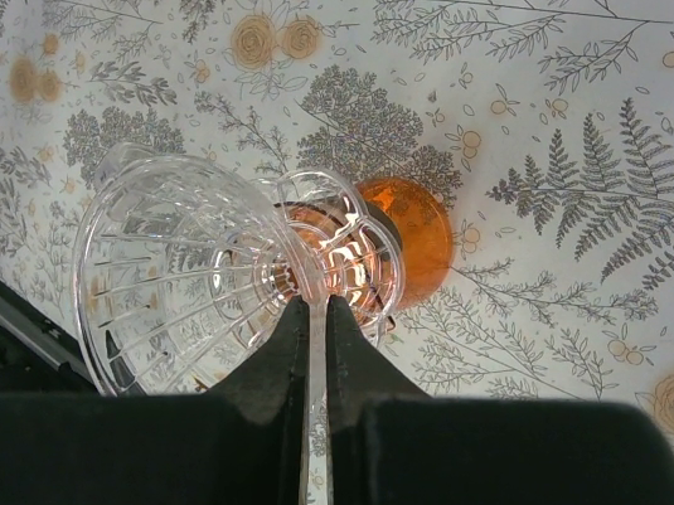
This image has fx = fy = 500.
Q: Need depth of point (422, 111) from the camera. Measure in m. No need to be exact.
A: 0.32 m
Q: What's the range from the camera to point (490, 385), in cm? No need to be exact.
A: 33 cm
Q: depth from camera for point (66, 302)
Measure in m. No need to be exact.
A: 0.50 m
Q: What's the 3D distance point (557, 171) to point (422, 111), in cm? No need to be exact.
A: 9 cm
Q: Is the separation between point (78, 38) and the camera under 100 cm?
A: Yes
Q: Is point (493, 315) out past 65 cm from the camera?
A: No
